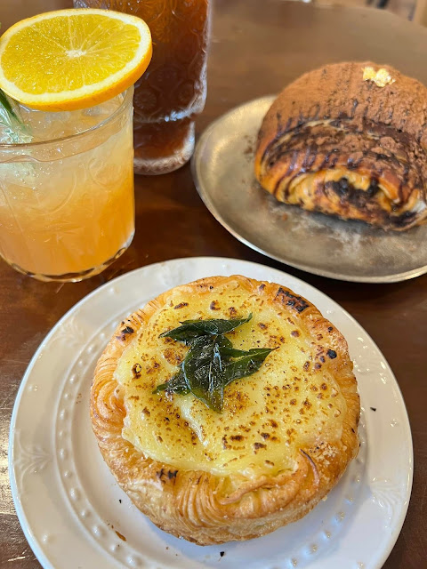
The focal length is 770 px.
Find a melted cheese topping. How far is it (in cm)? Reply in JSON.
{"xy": [247, 401], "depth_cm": 30.3}
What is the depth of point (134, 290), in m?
0.371
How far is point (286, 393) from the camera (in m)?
0.306
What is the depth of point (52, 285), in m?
0.395
